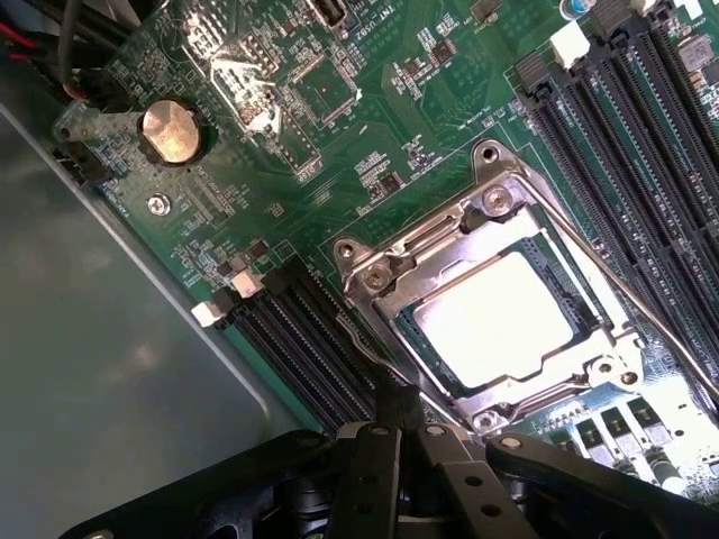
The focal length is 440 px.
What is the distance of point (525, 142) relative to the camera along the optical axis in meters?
0.132

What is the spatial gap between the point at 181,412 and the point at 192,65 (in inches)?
4.39

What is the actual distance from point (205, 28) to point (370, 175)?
0.221 ft

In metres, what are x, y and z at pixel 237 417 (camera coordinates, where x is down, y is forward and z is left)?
(0.053, 0.162, 0.045)

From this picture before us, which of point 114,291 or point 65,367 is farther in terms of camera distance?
point 114,291

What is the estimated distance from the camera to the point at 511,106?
129 millimetres

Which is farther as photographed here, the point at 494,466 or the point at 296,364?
the point at 296,364

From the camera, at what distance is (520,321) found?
5.73 inches

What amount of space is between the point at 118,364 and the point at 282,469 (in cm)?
7.3

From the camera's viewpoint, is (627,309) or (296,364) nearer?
(627,309)

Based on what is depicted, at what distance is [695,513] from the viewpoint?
7.5 centimetres

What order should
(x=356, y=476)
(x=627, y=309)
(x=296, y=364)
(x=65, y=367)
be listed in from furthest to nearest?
(x=296, y=364) > (x=627, y=309) > (x=65, y=367) > (x=356, y=476)

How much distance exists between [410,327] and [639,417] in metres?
0.091

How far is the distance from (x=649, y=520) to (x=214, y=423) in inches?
5.00

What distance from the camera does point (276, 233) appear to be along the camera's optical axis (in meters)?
0.156

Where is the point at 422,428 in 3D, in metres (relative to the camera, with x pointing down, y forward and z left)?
(0.040, 0.115, -0.017)

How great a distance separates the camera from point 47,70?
6.27 inches

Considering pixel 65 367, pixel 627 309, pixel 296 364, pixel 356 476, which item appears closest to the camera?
pixel 356 476

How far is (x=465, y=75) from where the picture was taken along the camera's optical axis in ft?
0.420

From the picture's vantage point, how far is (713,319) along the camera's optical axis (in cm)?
13.9

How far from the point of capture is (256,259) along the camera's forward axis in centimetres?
16.1

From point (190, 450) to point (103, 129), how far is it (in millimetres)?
112

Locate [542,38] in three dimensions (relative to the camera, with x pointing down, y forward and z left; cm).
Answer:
(-6.6, 12.1, -5.1)
